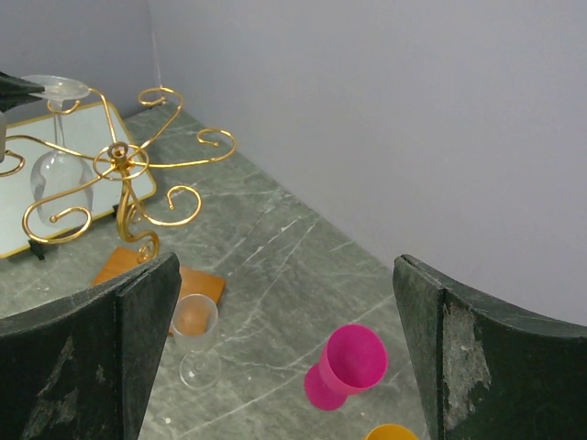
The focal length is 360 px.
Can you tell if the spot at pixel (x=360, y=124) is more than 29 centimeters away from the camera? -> Yes.
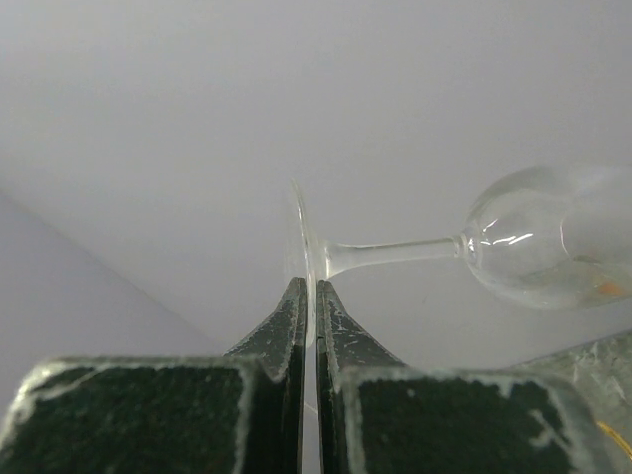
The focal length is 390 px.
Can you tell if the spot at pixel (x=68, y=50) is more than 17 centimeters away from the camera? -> Yes.
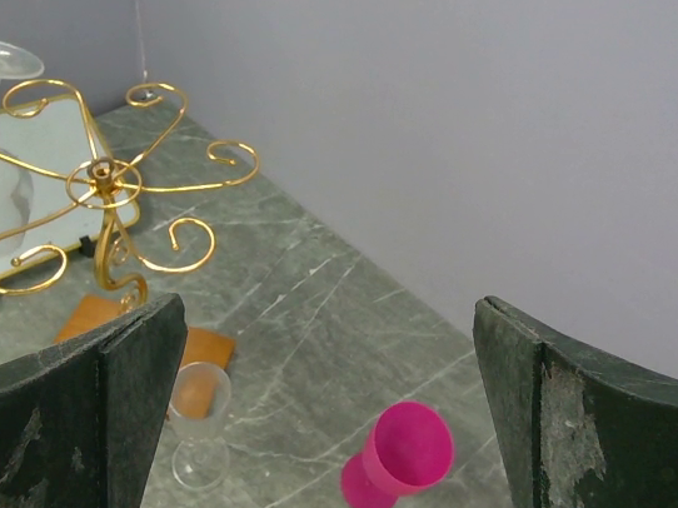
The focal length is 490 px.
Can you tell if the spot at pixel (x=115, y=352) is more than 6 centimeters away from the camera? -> Yes.
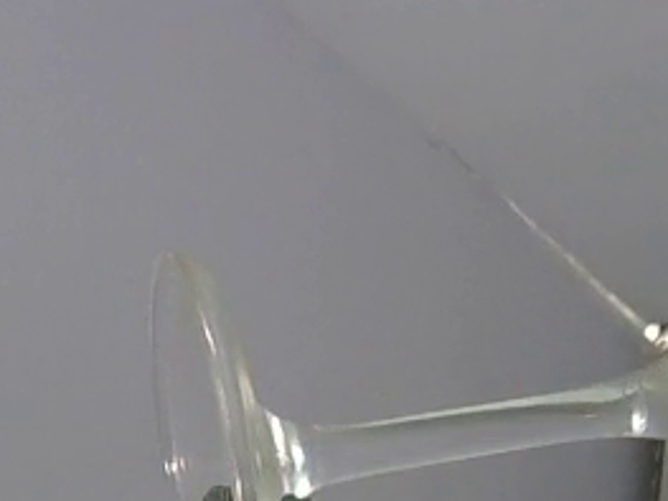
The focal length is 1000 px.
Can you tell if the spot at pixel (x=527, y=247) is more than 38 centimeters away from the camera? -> Yes.
